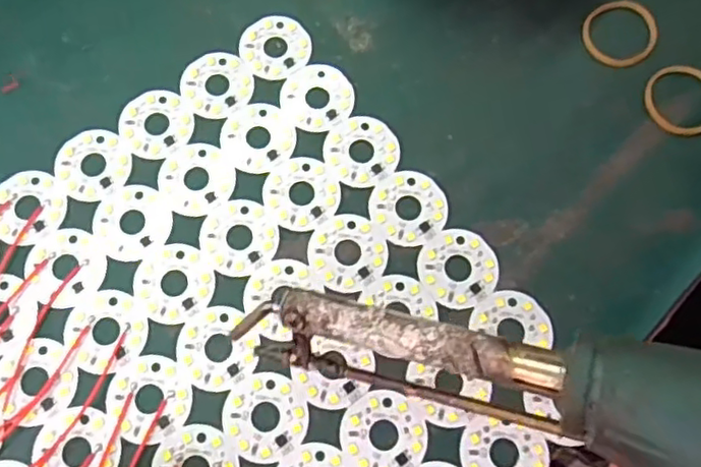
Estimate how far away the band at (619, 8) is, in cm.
28.5
